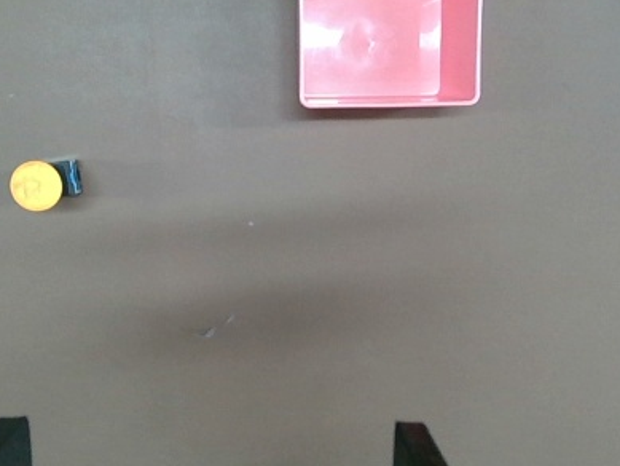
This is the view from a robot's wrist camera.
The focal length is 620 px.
- How wide must the gripper open to fit around the yellow button?
- Looks like 38 mm.
- Between the pink bin and the yellow button, which is further from where the shot was taken?
- The pink bin is further away.
